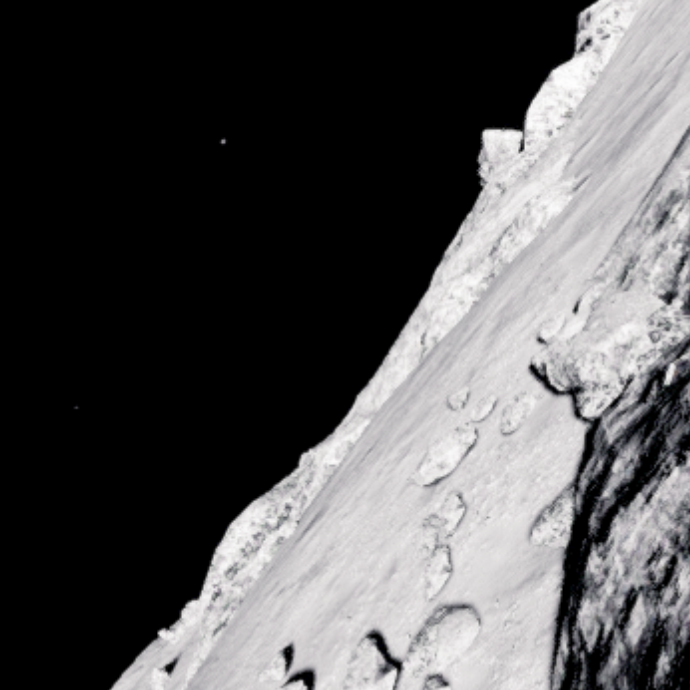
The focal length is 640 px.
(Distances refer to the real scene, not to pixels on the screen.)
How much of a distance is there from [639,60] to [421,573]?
60.4ft

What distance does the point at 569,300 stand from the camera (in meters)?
10.6

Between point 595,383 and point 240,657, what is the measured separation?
898 centimetres

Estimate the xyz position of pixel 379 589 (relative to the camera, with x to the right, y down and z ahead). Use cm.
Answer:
(51, 348, 883)

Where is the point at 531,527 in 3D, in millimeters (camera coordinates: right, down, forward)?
(2129, 2091, 7104)

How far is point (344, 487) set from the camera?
14.6 metres

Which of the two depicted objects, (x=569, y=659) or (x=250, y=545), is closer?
(x=569, y=659)

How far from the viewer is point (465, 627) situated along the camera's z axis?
654 cm

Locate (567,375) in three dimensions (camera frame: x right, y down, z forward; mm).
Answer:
(2815, 412, 7999)

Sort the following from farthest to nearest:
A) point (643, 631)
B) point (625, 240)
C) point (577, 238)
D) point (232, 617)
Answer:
1. point (232, 617)
2. point (577, 238)
3. point (625, 240)
4. point (643, 631)

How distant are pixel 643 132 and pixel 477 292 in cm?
503

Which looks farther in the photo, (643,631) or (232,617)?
(232,617)

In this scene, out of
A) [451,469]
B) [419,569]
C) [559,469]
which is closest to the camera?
[559,469]

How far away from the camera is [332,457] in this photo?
63.9 ft

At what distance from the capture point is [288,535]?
17.2 metres

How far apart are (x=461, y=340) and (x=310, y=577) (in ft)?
20.1

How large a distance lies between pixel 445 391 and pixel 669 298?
18.1 feet

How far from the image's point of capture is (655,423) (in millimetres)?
5202

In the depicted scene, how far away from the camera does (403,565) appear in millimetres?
8758

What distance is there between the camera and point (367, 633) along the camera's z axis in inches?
325

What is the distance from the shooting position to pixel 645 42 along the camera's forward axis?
21.4 meters

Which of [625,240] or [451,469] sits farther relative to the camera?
[625,240]

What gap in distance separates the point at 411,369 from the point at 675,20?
43.1 ft
